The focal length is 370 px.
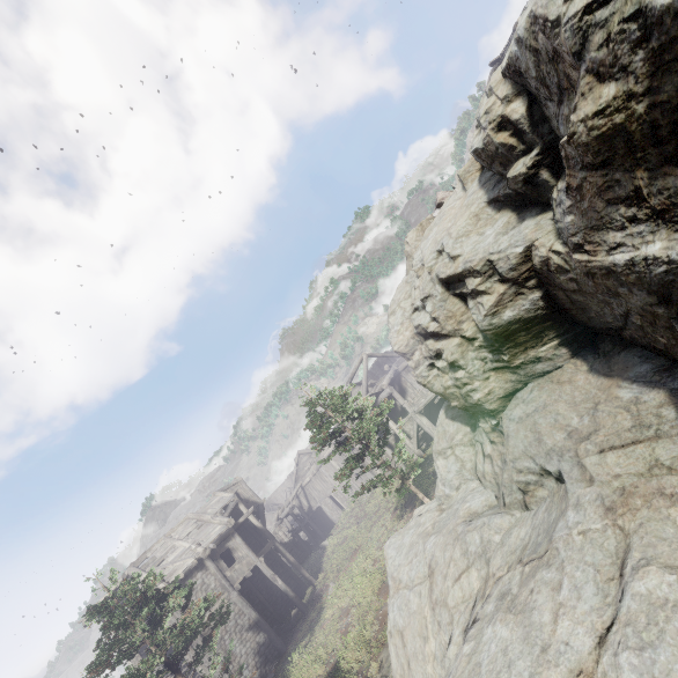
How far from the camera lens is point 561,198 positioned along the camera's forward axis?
4236 millimetres

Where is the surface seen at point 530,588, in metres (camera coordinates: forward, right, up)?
(4.81, 2.49, -3.21)

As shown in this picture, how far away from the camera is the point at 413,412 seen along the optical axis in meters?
24.7

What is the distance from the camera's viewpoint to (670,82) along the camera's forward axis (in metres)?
2.40

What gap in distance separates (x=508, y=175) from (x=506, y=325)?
2.44 metres

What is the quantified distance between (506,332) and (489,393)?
1.71m

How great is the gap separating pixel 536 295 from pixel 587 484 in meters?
2.80

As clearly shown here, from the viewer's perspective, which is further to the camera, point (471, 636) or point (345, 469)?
point (345, 469)

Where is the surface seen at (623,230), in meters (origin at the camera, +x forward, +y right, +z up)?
(3.43, 2.71, 1.03)

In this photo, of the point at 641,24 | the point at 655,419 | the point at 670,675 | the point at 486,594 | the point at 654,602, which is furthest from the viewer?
the point at 486,594

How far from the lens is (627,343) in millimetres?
5402

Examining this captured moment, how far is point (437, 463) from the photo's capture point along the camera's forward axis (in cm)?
1143

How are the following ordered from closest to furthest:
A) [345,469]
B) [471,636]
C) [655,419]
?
1. [655,419]
2. [471,636]
3. [345,469]

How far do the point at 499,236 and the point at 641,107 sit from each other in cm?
320

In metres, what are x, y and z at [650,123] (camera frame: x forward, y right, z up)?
(2.65, 2.33, 1.61)

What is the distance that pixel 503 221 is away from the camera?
5.85 m

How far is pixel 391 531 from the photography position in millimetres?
19964

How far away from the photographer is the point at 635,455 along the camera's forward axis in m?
4.68

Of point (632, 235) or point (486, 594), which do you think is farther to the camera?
point (486, 594)

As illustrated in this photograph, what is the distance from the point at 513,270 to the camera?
5.60 metres

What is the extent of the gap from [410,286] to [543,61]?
632 cm

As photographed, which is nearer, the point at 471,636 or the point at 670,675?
the point at 670,675

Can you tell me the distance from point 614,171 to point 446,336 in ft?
17.0
